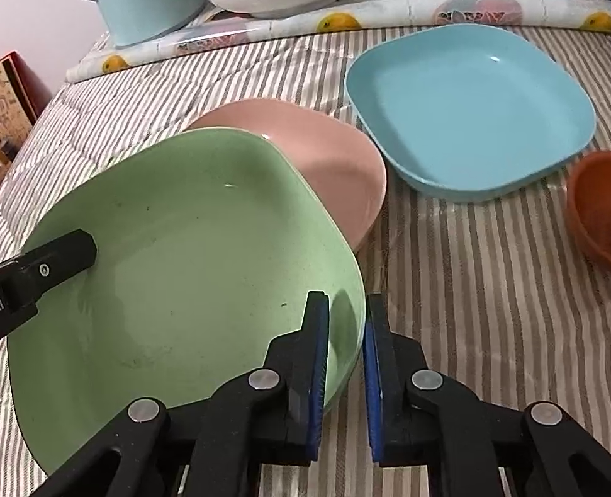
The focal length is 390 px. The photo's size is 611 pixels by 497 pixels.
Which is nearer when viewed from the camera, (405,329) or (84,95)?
(405,329)

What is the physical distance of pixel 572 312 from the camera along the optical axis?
0.154m

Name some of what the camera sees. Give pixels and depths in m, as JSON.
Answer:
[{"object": "rolled patterned sheet", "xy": [338, 22], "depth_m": 0.291}, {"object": "pink plate", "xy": [331, 148], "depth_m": 0.214}, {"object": "blue plate", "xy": [470, 111], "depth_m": 0.222}]

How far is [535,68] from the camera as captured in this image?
0.209 meters

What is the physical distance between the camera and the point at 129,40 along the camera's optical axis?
37.7cm

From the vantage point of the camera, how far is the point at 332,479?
0.487ft

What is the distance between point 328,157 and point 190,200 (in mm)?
84

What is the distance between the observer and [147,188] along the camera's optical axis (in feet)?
0.572

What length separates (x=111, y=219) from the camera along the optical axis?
0.564 ft

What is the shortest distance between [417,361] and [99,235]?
0.513 feet

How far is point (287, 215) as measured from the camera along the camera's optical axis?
155 mm

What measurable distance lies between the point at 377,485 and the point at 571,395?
96mm

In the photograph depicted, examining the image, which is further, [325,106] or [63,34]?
[63,34]

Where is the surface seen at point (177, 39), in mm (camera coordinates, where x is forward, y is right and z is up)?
(329, -133, 201)

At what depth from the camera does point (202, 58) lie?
33.3cm

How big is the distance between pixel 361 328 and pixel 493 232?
118 mm

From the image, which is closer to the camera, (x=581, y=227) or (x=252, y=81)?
(x=581, y=227)

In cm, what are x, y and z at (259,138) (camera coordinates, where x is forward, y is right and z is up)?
(15.8, -2.0, 4.6)
